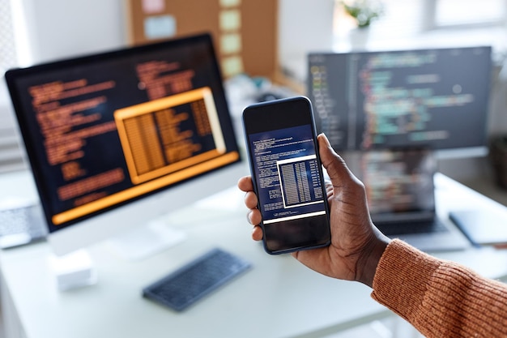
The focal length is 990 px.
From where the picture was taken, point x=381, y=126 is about 2.32m away.
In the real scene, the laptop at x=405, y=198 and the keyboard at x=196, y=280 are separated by 0.55m, point to point.
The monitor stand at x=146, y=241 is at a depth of 2.16m.
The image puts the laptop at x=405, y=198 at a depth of 2.25m.
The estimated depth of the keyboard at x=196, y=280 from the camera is 2.00m.
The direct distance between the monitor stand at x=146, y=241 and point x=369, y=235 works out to 0.58m.
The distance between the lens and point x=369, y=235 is 1.80m.
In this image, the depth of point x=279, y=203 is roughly 1.79m.
